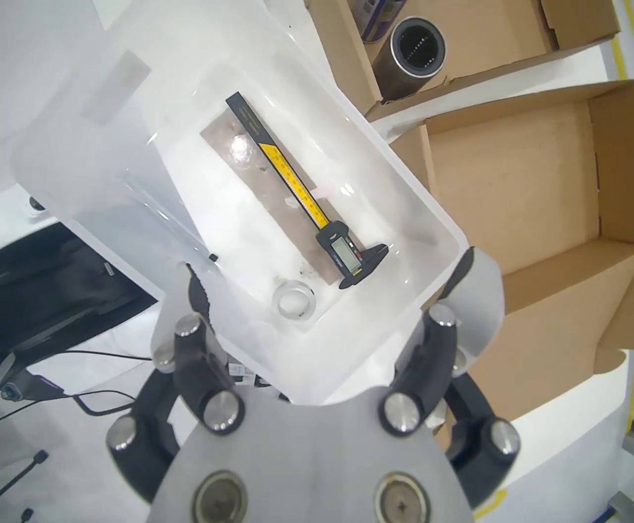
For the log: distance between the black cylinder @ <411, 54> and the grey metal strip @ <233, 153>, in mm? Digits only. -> 193
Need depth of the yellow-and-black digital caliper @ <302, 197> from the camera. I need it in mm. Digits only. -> 252
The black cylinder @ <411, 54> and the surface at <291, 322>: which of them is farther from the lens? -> surface at <291, 322>
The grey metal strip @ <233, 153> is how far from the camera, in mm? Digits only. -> 244
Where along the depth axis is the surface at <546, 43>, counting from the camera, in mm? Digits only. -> 263
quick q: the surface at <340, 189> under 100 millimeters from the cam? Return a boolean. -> false
